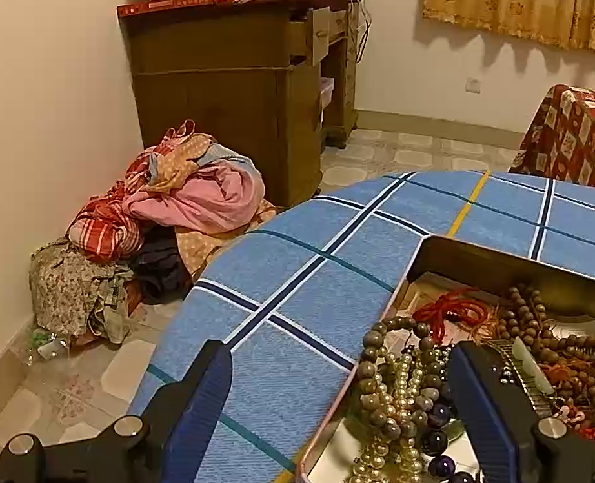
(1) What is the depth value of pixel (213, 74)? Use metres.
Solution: 1.113 metres.
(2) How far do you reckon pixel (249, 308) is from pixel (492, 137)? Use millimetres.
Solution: approx 2195 millimetres
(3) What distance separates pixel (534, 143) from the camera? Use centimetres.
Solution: It's 124.4 centimetres away.
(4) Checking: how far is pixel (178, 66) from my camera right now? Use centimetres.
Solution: Around 112.9 centimetres.
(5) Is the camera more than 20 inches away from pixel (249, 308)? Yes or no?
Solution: no
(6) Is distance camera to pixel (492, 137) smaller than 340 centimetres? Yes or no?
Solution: yes
